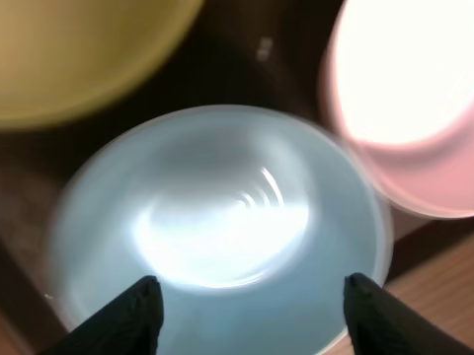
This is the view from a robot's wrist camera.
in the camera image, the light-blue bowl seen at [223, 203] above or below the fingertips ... above
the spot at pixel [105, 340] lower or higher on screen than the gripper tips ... lower
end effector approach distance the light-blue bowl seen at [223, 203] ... 6 centimetres
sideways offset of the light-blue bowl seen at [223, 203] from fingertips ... left by 1 centimetre
